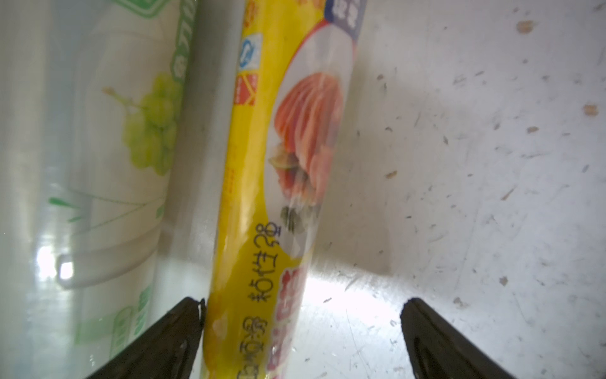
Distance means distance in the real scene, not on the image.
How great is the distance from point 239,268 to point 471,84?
120 millimetres

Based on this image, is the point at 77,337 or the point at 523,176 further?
the point at 523,176

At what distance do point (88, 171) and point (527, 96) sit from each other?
0.556 feet

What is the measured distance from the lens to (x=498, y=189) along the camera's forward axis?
3.94 inches

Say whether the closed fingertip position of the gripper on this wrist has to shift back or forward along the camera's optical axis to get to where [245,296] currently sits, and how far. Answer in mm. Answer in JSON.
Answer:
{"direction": "back", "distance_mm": 23}

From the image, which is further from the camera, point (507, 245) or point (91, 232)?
point (507, 245)

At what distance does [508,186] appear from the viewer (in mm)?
100

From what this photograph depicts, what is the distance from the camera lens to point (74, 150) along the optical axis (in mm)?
61

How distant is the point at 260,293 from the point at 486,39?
13.3 cm

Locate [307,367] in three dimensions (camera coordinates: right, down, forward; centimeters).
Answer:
(0.3, 9.7, 12.3)

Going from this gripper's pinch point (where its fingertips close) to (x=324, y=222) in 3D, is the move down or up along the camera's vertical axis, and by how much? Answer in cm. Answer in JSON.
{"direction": "up", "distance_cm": 3.5}

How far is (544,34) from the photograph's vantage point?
0.089 metres

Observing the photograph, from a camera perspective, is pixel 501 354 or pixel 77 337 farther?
pixel 501 354

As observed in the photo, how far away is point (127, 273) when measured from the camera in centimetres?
7.8

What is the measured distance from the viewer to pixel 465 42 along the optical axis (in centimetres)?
9.1

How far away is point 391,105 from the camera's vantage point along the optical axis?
0.316 feet

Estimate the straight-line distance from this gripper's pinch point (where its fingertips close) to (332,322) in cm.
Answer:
3.3

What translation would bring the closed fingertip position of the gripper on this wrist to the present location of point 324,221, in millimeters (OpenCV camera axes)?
(11, -35, 12)

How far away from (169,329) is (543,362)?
0.187m

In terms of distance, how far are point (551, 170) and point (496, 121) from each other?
0.113ft

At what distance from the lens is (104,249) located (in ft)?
0.233

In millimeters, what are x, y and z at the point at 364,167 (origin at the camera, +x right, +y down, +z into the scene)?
(30, -10, 102)

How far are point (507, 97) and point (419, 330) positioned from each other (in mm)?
101

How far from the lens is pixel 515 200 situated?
101 millimetres

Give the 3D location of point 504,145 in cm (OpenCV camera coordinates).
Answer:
(9.3, -1.9, 9.7)
